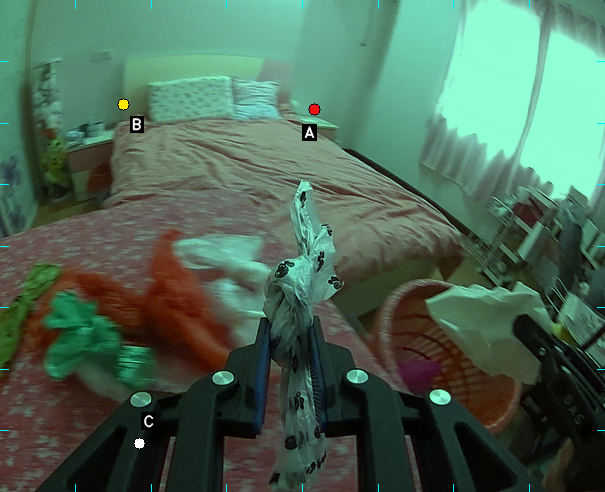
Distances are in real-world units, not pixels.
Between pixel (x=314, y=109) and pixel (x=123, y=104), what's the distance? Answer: Around 1.90 m.
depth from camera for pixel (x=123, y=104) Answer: Around 1.56 m.
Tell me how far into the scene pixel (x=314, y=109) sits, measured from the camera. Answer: Around 2.66 m.
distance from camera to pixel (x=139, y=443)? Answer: Around 0.04 m.
